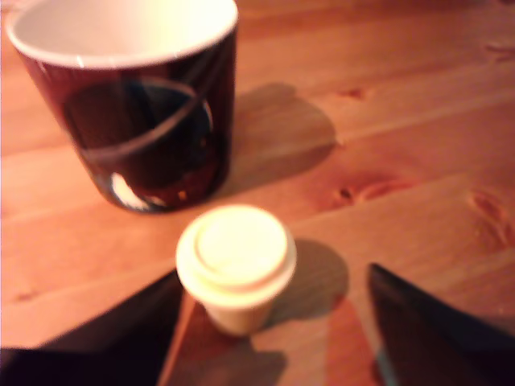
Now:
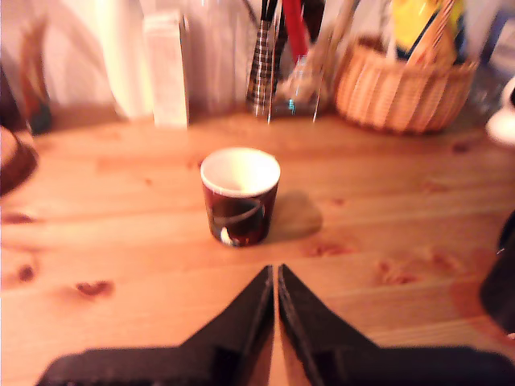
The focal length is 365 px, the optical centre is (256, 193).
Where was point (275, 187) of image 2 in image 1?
[229, 48]
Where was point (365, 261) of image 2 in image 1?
[446, 201]
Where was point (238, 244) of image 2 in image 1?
[163, 207]
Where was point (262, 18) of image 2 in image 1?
out of view
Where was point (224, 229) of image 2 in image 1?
[116, 178]
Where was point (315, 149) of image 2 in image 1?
[288, 17]
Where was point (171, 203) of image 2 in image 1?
[12, 139]
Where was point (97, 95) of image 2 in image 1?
out of view
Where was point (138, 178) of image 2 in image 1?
out of view
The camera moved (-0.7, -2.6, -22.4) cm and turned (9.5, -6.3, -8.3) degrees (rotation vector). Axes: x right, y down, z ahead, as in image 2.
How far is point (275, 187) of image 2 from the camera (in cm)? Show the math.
Same point in image 1: (229, 48)
Lens distortion: small
With the camera's turn undone = (229, 48) rotated by (-9.5, 6.3, 8.3) degrees = (285, 115)
Disparity in y = 115 - 187 = -72 px
Pixels from centre = 115 - 193 = -78 px
Depth = (focal length * move down - pixels from centre * move ahead) / disparity = (365 * (-2.6) - (-78) * (-22.4)) / (-72) = (-949 - 1747.2) / (-72) = -2696.2 / (-72) = 37.4 cm
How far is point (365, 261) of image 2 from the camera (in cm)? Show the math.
Same point in image 1: (446, 201)
Lens distortion: small
With the camera's turn undone = (446, 201) rotated by (-9.5, 6.3, 8.3) degrees = (498, 298)
Disparity in x = 498 - 365 = 133 px
Pixels from centre = 498 - 256 = 242 px
Depth = (focal length * move right - pixels from centre * move ahead) / disparity = (365 * (-0.7) - 242 * (-22.4)) / 133 = (-255.5 - (-5420.8)) / 133 = 5165.3 / 133 = 38.8 cm
